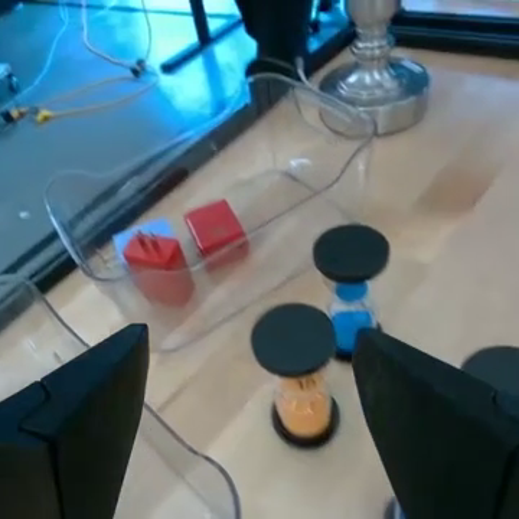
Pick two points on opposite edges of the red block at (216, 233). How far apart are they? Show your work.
True span ≈ 4.5 cm
Edges: (196, 243), (239, 224)
Span in pixels = √((239 - 196)² + (243 - 224)²) = 47 px
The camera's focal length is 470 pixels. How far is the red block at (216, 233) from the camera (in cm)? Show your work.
Distance from the camera = focal length × true span / span in pixels = 470 × 4.5 / 47 = 45.0 cm
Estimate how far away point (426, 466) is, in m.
0.076
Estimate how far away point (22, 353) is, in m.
0.424
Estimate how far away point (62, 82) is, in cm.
310.2
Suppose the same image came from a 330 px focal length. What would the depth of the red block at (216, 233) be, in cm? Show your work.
Distance from the camera = focal length × true span / span in pixels = 330 × 4.5 / 47 = 31.6 cm
